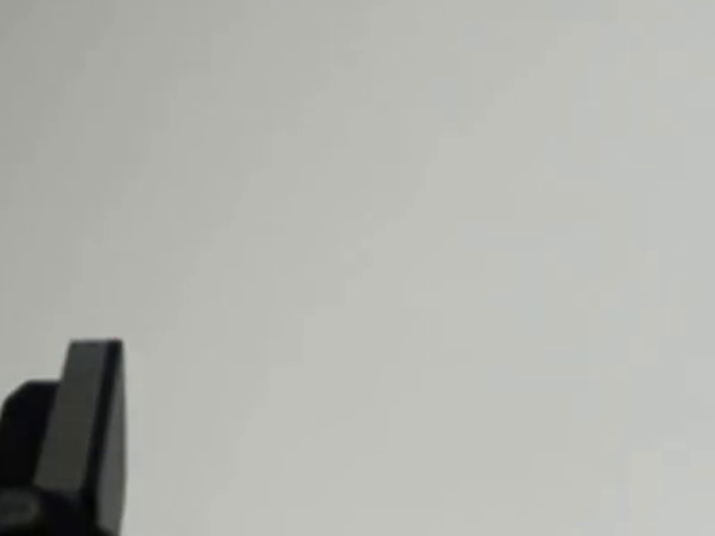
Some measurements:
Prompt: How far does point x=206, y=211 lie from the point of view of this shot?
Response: Maybe 450 mm.

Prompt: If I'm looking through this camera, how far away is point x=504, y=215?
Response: Roughly 397 mm from the viewpoint.

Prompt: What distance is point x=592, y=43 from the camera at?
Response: 405 mm.

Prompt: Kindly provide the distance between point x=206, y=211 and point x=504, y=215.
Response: Close to 115 mm.

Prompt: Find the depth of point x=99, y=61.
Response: About 502 mm from the camera.

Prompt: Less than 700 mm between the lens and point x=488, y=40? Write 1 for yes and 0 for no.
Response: 1

